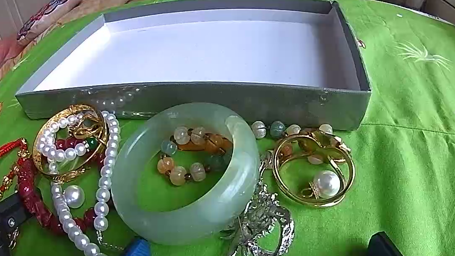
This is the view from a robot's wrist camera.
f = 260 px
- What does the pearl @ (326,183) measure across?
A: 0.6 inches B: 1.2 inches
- A
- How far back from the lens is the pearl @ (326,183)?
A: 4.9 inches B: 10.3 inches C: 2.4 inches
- A
